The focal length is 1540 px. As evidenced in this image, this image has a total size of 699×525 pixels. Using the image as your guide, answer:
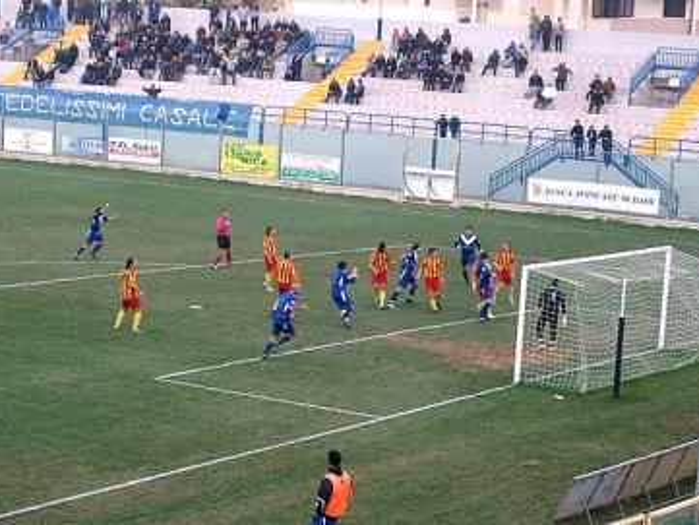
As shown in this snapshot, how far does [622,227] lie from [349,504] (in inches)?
1315

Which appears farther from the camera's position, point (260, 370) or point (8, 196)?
point (8, 196)

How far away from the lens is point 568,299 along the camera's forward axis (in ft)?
105

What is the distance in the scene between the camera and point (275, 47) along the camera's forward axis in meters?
76.0

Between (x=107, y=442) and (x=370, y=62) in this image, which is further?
(x=370, y=62)

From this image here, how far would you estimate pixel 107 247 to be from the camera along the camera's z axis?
1670 inches

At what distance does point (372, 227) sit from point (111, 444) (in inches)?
1089

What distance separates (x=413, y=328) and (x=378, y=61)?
41.0 m

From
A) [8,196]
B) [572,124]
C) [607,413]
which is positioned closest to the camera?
[607,413]

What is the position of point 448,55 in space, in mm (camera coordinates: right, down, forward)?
(4687, -9847, 73378)

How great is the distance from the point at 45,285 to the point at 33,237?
8378 millimetres

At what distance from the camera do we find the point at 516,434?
958 inches

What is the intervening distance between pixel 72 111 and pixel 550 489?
46.6 metres

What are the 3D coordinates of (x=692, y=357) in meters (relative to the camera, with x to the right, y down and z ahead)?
(6.99, 1.94, 31.70)

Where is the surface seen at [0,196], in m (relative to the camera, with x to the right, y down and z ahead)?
(-11.94, -2.26, 52.31)

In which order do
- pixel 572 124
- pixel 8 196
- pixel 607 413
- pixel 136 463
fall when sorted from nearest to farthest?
pixel 136 463, pixel 607 413, pixel 8 196, pixel 572 124

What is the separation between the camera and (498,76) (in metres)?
71.0

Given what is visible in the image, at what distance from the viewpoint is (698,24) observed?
75.1m

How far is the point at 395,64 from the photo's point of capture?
72.0 m

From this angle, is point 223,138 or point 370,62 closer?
point 223,138

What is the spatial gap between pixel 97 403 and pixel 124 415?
32.4 inches

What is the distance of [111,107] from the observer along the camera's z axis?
65.1 meters

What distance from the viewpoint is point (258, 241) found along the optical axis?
45116 millimetres
